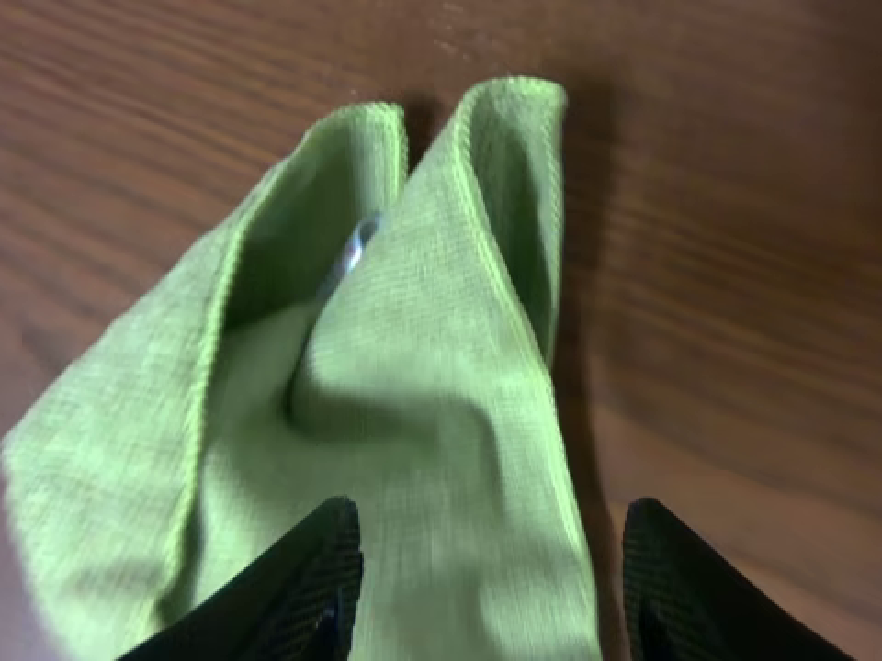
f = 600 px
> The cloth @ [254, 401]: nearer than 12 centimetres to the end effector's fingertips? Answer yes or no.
Yes
